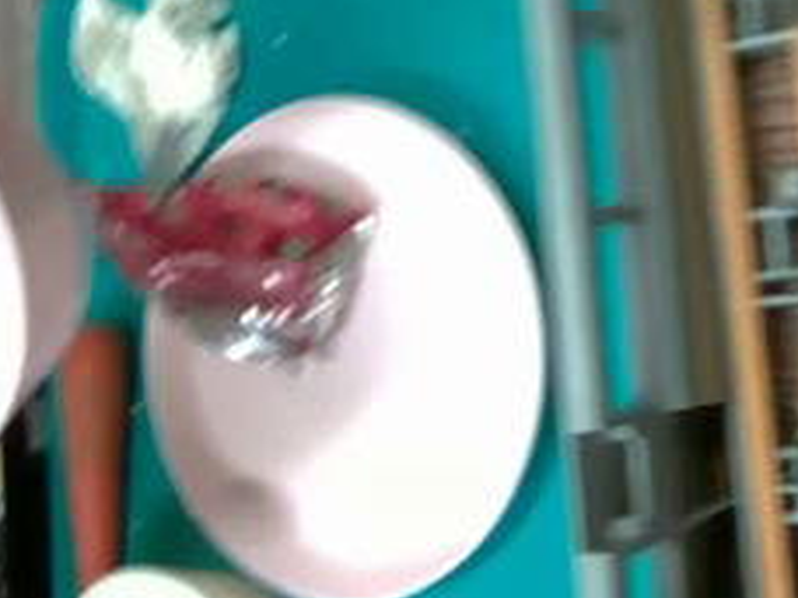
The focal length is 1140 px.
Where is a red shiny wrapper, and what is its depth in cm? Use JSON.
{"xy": [246, 246], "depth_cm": 42.9}
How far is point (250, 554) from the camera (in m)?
0.44
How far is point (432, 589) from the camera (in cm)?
41.4
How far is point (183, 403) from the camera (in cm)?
47.1
